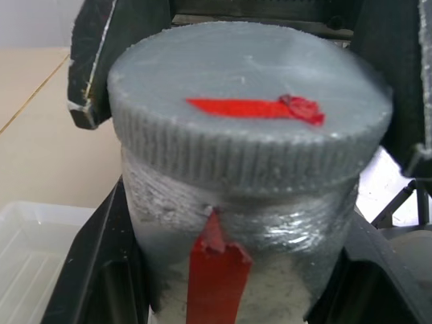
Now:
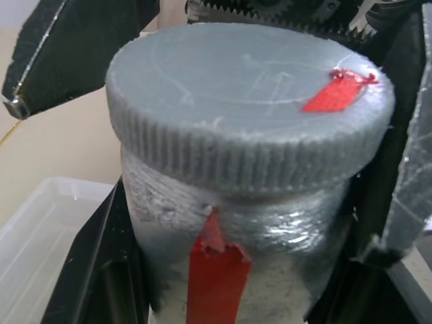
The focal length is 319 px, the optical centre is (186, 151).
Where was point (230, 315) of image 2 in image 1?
on the gripper
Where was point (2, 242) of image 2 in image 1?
out of view
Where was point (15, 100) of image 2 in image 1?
moved
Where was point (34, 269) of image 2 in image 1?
out of view
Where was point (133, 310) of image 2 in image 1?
on the gripper
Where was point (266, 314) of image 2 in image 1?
on the gripper
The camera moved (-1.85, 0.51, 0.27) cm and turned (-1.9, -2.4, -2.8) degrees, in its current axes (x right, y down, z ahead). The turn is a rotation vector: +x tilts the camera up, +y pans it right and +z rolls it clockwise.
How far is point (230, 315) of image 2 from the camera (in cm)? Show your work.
Match in image 1: it moves with the camera, so can't triangulate
Depth by eye ≈ 6.1 cm
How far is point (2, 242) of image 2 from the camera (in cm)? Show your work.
Match in image 1: out of view, so can't triangulate
Depth by eye ≈ 21.5 cm
